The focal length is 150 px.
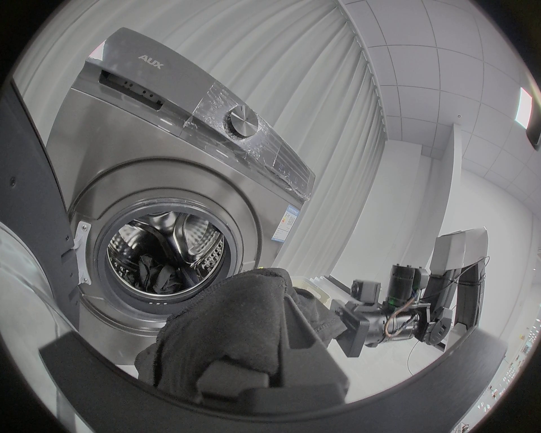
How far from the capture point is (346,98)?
1033mm

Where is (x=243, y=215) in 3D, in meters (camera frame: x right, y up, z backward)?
(-0.062, 0.001, -0.332)

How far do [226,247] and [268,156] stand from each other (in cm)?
23.5

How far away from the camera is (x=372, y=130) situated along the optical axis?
5.312 feet

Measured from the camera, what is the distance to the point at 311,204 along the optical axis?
1.214 metres

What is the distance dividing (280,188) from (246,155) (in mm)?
127

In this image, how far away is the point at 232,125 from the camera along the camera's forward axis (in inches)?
8.44

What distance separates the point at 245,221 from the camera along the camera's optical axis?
1.124 feet

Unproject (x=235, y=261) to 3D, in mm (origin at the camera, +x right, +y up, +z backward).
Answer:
(-90, -116, -359)

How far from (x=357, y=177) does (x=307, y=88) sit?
52.63 inches

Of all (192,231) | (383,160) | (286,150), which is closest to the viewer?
(286,150)

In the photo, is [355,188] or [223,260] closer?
[223,260]

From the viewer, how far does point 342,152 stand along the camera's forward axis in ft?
4.096

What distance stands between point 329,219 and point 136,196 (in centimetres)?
159.9

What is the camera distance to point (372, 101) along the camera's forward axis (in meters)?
1.404

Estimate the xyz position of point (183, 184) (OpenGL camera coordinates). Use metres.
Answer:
(-0.151, 0.055, -0.227)

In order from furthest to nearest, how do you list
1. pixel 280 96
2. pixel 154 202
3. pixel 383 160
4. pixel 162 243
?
pixel 383 160, pixel 280 96, pixel 162 243, pixel 154 202

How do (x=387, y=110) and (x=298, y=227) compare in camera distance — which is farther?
(x=387, y=110)

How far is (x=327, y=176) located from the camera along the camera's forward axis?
3.993 feet

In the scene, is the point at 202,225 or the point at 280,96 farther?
the point at 280,96

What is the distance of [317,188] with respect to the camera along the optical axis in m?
1.186

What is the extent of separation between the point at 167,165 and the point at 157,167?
0.057ft

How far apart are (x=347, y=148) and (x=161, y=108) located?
5.167 ft
